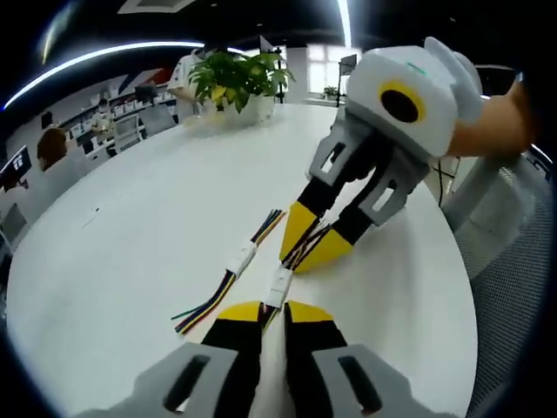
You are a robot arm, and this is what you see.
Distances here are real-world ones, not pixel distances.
Measure the straight-line distance from the point at (144, 288) to the point at (201, 77). -> 0.667 m
please estimate depth for the point at (119, 236) -> 0.184 m
Between the point at (144, 288) and the point at (340, 206), what's closest to the camera? -> the point at (144, 288)
